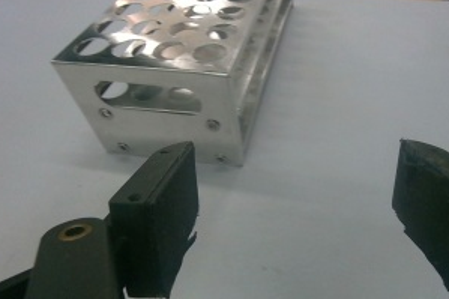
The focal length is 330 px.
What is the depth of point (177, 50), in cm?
17.8
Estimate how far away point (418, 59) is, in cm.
29.7
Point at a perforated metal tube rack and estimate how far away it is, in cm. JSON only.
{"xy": [164, 66], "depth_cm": 16.8}
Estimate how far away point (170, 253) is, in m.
0.08
